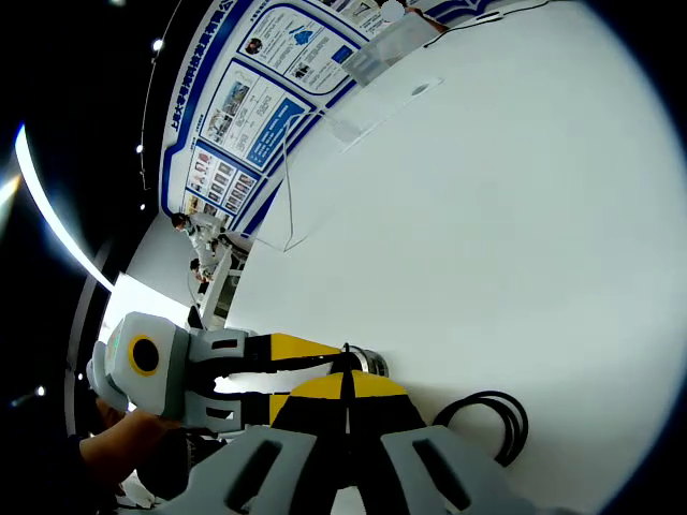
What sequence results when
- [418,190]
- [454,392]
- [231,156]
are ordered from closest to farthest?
[454,392] < [418,190] < [231,156]

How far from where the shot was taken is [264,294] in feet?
1.294

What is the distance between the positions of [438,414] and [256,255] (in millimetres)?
625

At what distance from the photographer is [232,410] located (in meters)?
0.111

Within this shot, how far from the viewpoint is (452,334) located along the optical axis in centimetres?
11.1

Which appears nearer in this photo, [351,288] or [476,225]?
[476,225]

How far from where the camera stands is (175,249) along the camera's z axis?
346.8cm

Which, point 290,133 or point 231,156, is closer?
point 290,133

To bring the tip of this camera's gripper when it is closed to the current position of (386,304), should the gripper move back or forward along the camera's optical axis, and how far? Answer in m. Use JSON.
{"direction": "forward", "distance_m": 0.035}

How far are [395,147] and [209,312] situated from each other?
200.7 cm

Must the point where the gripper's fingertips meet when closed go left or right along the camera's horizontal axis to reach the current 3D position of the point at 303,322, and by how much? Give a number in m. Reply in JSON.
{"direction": "left", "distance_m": 0.053}

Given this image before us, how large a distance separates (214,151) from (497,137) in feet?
10.092

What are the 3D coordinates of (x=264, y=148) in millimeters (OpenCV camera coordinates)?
(-957, -1351, 2243)

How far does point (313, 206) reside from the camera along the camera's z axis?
0.400 m

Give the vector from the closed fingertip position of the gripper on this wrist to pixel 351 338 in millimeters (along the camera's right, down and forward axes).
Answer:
(-1, -5, 47)

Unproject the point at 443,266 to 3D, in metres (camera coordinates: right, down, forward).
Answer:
(0.061, 0.000, 0.136)

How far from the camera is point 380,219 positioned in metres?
0.216

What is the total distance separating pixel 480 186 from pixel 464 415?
146 mm

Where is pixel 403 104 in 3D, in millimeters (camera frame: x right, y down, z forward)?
(97, -284, 318)

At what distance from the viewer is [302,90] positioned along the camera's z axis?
162.1cm

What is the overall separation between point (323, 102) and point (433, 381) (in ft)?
7.576

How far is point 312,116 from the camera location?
1890 mm

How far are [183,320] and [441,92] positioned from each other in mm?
4621

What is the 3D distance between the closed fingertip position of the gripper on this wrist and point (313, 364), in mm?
28

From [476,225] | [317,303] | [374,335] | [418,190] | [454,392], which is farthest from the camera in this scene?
[317,303]

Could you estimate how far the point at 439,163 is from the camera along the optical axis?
0.182 m

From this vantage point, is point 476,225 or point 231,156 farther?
point 231,156
